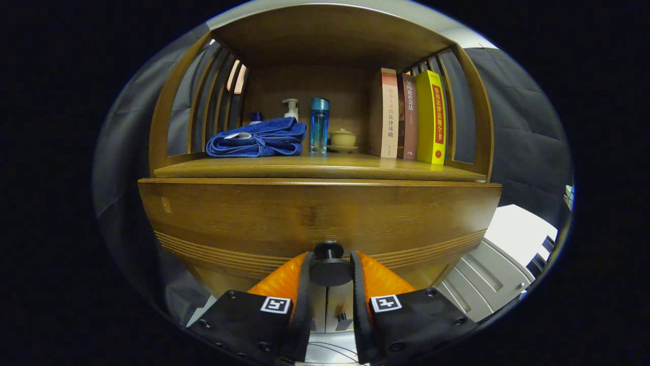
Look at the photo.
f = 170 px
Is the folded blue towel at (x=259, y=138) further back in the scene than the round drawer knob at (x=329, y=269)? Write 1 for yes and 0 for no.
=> 1
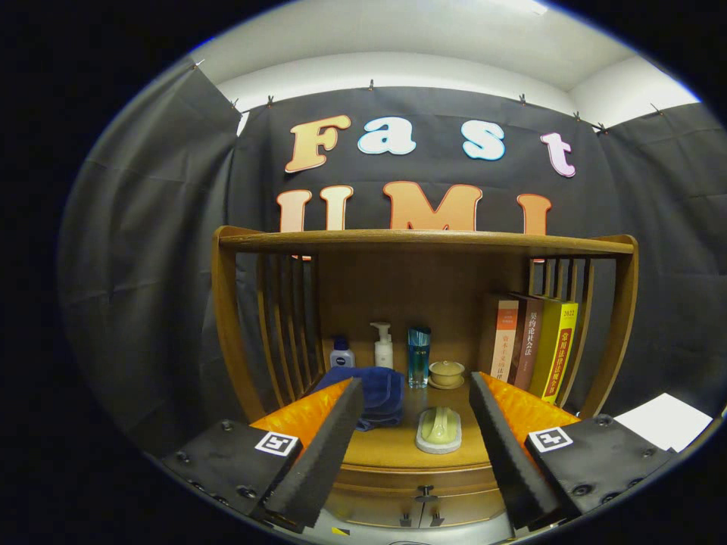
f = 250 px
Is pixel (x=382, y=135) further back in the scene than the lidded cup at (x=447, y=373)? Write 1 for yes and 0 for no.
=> 1
